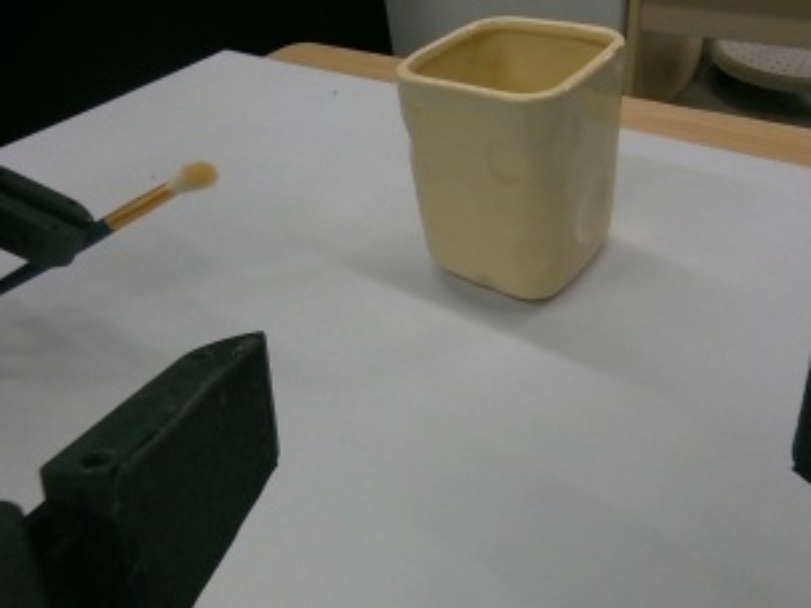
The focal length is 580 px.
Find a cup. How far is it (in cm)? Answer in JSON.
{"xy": [505, 212], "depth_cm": 25.0}
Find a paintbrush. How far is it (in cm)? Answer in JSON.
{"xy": [193, 177], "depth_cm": 24.1}
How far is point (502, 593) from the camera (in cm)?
19.2
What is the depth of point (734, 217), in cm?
33.0
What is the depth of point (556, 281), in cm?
28.0
